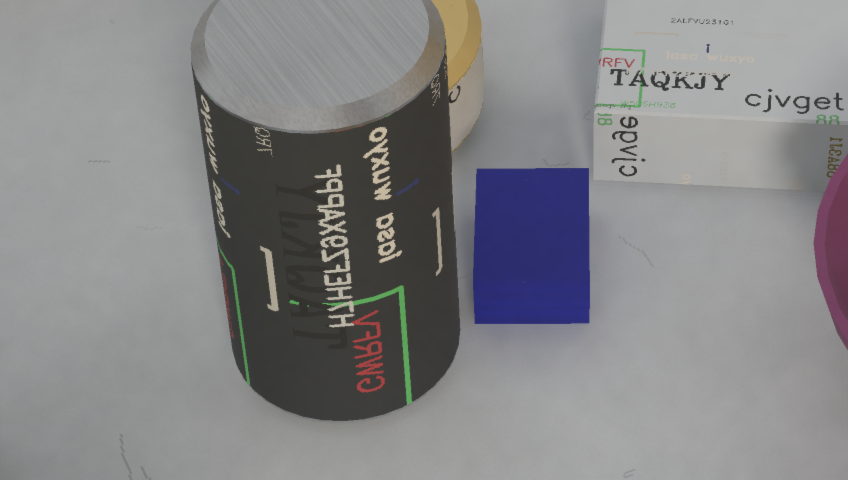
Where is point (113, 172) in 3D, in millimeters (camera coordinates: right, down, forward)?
(-96, -21, 826)

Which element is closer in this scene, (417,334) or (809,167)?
(417,334)

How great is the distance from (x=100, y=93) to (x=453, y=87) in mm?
123

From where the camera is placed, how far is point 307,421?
75.3cm

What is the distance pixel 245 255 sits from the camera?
71.1 cm

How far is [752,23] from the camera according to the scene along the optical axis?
2.680 ft

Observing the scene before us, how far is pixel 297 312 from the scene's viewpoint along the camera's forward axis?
0.72m

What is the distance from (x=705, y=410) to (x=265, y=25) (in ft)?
0.56

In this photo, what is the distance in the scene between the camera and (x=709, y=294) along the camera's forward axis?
2.560 ft

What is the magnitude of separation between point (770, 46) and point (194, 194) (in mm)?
182

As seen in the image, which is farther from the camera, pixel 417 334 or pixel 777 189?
pixel 777 189

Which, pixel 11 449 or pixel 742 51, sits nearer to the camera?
pixel 11 449

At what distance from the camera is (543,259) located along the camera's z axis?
76.7 centimetres

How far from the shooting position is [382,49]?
0.68 m

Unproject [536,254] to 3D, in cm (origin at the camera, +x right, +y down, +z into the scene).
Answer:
(3.3, 0.4, 76.9)

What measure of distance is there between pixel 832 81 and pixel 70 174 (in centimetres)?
23.6

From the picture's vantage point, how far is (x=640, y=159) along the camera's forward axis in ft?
2.64
